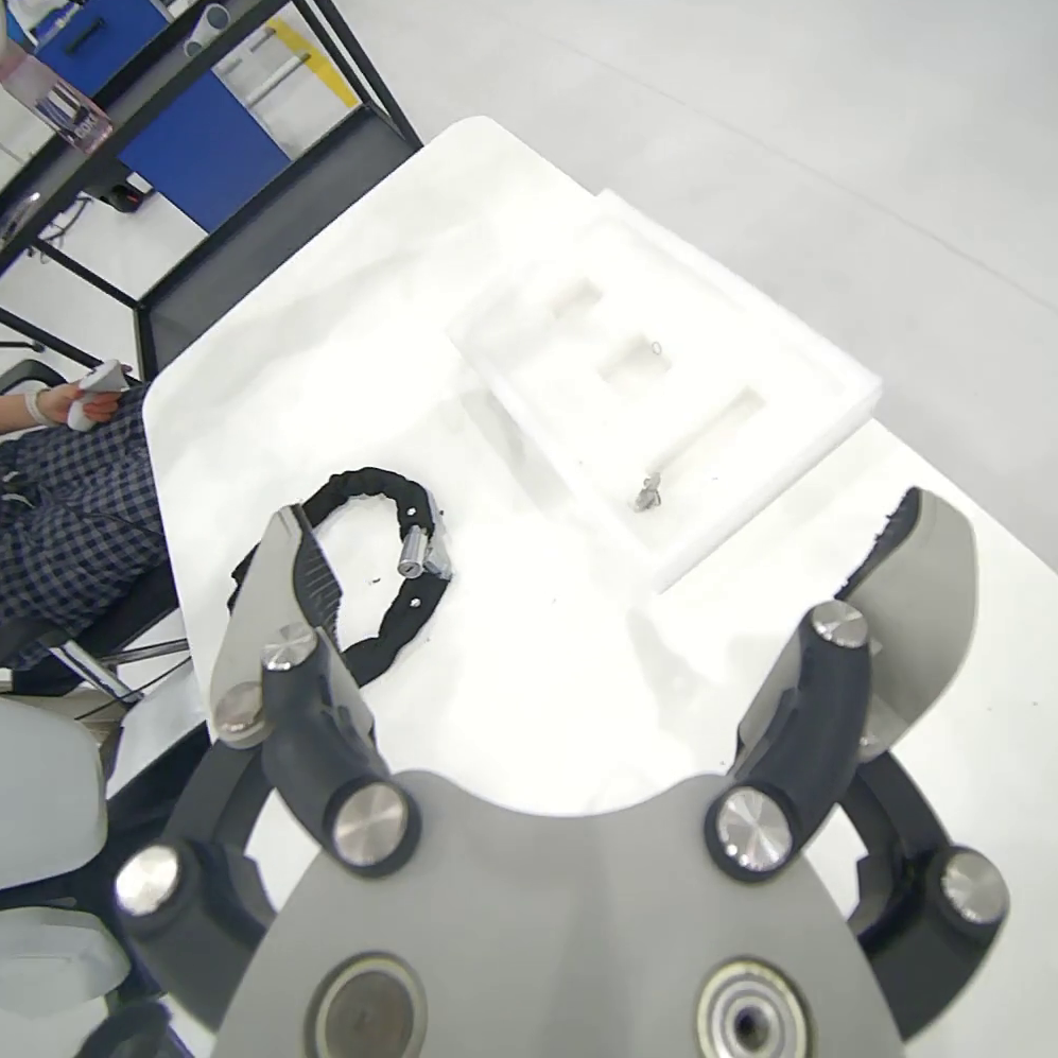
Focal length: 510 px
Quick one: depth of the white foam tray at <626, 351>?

~40cm

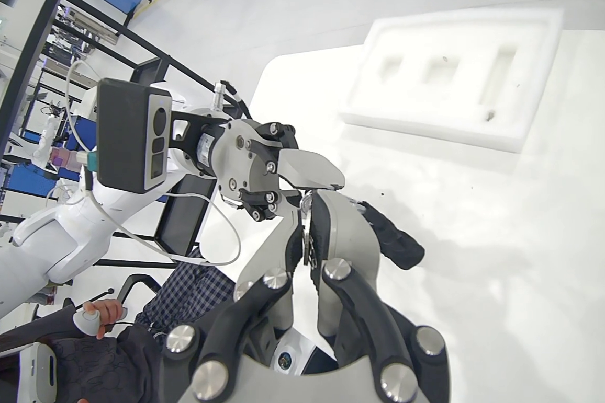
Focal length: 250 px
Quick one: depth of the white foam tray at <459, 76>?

~37cm

